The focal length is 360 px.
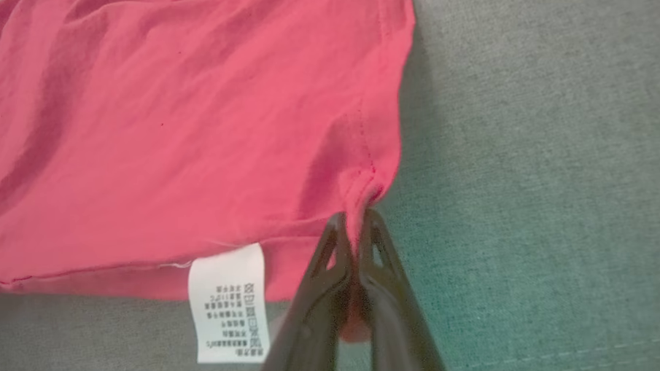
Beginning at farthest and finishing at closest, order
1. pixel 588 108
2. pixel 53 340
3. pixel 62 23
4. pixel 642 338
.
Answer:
pixel 62 23 > pixel 53 340 > pixel 588 108 > pixel 642 338

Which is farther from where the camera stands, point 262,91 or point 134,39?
point 134,39

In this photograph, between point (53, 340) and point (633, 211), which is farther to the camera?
point (53, 340)

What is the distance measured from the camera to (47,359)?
0.21 metres

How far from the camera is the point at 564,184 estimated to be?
12.9cm

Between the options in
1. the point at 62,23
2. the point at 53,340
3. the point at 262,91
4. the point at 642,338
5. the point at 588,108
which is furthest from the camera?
the point at 62,23

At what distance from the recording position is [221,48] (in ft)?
0.65

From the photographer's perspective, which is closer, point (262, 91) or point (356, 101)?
point (356, 101)

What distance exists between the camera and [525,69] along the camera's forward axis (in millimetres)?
144

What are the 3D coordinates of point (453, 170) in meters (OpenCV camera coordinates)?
(0.050, -0.006, 0.144)

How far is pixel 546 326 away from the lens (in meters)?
0.12

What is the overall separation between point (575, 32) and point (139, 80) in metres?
0.22

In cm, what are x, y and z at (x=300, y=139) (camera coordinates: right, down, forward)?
(-1.2, -2.0, 15.7)

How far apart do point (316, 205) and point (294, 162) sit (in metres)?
0.02

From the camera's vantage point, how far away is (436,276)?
0.14 metres

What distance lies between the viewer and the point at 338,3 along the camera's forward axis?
0.18 meters

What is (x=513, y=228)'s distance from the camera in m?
0.13

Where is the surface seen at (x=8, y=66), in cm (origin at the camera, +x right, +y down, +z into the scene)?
(-25.8, -9.5, 29.5)

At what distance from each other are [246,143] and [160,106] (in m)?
0.07

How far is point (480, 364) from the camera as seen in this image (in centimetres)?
12.6

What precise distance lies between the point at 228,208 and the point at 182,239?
0.03 m

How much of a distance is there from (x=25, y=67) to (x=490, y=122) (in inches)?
13.06

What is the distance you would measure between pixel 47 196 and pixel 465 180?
9.13 inches
